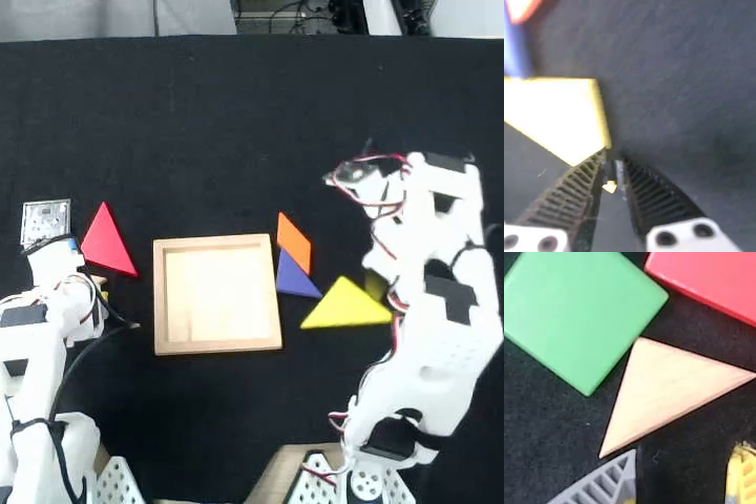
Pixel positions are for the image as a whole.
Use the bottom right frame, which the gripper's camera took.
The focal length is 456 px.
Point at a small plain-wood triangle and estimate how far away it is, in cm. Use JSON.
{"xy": [667, 391], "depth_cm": 12.3}
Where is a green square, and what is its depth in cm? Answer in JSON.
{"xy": [576, 301], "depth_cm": 11.8}
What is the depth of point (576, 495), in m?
0.108
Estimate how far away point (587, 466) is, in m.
0.132
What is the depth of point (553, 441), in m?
0.132
